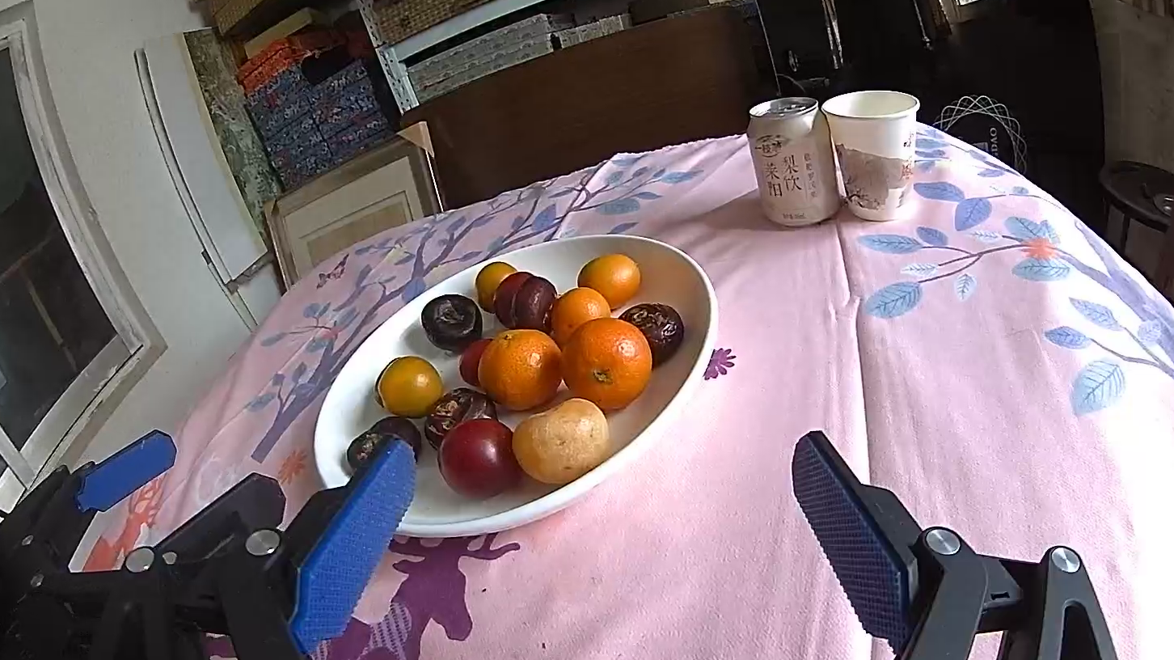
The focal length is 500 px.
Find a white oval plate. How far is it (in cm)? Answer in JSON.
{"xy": [676, 281], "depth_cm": 30.3}
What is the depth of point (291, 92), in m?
1.23
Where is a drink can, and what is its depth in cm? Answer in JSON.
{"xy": [788, 135], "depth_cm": 32.1}
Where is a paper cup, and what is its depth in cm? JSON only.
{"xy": [874, 124], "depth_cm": 27.7}
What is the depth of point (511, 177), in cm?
121.0
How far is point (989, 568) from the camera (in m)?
0.05
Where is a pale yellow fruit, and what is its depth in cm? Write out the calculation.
Pixel: (559, 442)
Edges: (520, 463), (606, 420)
Size in pixels = √((606 − 520)² + (463 − 420)²) = 96 px
Physical size ≈ 4.1 cm
Depth = focal length × physical size / size in pixels = 500 × 4.1 / 96 = 21.4 cm
